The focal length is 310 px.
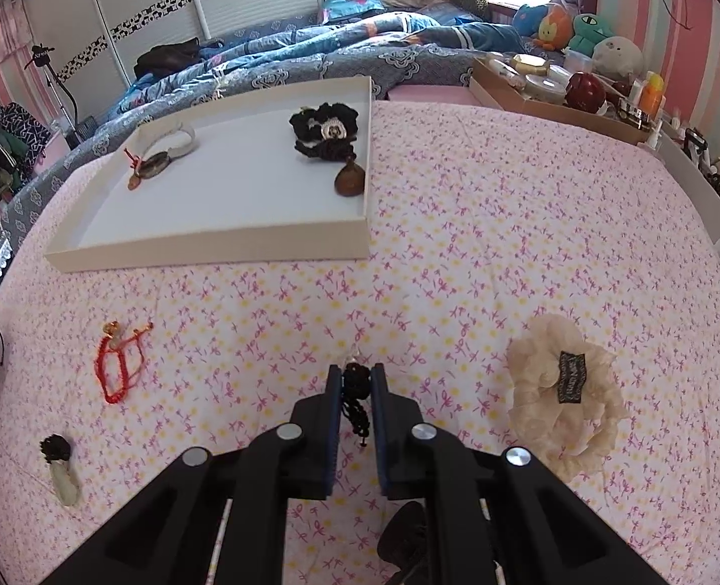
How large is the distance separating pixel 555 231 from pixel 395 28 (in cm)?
122.5

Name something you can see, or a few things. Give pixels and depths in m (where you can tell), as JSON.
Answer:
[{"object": "black knotted cord pendant", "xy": [355, 389]}, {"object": "white tray", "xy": [213, 251], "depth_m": 0.183}, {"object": "pink flower-print sheet", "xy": [479, 224], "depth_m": 0.196}]

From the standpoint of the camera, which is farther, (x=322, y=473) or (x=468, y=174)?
(x=468, y=174)

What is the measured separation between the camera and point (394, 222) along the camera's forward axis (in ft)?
0.664

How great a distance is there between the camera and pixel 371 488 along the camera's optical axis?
120 mm

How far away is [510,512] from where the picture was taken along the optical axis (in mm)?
49

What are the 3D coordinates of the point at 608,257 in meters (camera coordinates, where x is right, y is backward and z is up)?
(0.185, -0.174, 0.026)

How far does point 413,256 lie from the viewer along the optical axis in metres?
0.186

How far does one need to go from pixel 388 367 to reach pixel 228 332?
94 millimetres

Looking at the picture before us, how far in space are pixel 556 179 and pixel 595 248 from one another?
0.079 meters

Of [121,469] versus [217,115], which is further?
[217,115]

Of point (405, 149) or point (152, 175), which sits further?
point (152, 175)

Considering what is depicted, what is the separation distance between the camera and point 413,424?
0.082 meters

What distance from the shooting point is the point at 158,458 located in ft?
0.418

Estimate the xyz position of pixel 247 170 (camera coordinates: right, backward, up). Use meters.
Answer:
(-0.102, -0.251, 0.111)

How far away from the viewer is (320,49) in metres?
0.901

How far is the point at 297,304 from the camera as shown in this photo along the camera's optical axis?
17.4 cm

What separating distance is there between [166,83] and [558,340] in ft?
6.043
